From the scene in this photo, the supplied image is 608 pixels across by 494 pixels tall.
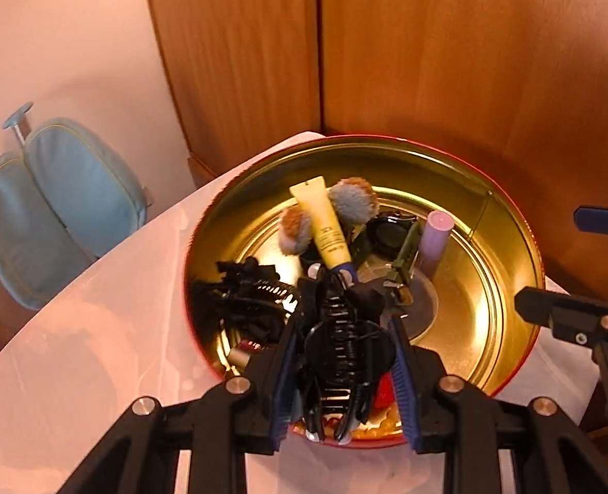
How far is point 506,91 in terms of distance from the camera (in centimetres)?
22.9

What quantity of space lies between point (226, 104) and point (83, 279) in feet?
1.63

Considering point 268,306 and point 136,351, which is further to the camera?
point 136,351

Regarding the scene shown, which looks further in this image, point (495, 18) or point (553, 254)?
point (553, 254)

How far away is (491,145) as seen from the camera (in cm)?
28.0

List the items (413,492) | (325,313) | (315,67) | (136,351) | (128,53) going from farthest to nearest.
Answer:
(128,53), (315,67), (136,351), (413,492), (325,313)

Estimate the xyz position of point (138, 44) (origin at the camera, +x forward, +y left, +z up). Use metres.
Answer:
(0.745, 0.544, 0.625)

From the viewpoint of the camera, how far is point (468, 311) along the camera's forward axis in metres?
0.25

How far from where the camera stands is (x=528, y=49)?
18.5 cm

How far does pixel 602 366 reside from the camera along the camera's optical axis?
0.205 ft

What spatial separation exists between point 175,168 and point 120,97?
381 mm

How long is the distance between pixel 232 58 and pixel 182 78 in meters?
0.36

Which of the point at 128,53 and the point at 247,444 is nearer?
the point at 247,444

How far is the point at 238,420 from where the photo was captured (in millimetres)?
70

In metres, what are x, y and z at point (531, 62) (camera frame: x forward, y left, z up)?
(0.190, -0.195, 0.167)

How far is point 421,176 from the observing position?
0.30 m

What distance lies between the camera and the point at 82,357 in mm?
261

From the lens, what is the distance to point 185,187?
123.0cm

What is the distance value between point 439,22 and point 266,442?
13.84 inches

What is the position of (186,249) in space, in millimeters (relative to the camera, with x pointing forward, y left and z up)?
(335, 132, -2)

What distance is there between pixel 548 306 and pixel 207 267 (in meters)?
0.23

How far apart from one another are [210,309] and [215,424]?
0.619 feet

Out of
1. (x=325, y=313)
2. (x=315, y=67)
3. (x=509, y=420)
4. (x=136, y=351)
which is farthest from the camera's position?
(x=315, y=67)
